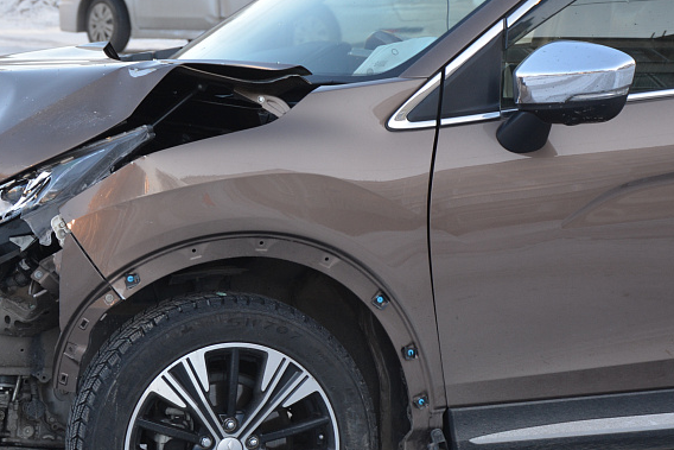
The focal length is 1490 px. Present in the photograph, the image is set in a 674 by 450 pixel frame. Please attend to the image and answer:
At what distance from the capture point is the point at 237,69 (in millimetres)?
3888

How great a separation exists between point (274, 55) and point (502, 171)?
37.6 inches

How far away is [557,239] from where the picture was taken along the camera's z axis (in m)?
3.92

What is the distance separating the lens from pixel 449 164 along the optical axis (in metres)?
3.86

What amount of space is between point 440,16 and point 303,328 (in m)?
1.02

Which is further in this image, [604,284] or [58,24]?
[58,24]

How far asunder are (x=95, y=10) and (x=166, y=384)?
1439cm

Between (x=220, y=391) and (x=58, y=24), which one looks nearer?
(x=220, y=391)

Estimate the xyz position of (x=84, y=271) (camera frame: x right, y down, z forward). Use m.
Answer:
(-0.63, 0.12, 3.70)

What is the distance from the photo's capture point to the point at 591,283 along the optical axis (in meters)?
3.97

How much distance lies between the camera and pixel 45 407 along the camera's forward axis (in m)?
3.90

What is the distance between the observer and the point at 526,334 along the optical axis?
395 centimetres

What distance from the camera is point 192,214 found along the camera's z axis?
3.73 meters

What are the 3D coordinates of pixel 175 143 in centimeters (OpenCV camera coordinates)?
(-43, -22, 395)

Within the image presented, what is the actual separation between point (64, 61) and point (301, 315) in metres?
1.58

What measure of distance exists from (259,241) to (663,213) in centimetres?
108

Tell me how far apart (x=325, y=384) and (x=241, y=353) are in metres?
0.23

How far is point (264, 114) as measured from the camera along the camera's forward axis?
3.94 metres

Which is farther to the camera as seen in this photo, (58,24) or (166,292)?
(58,24)

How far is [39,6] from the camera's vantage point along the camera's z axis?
22.2 metres

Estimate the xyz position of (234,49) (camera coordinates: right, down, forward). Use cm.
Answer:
(-32, -55, 470)
